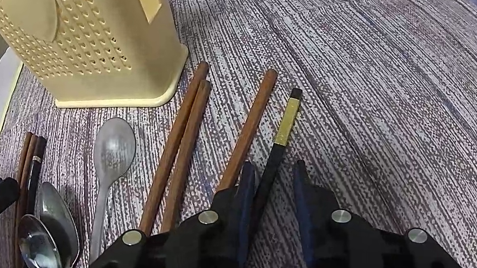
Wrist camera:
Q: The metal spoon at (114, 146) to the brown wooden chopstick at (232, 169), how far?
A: 7.3 centimeters
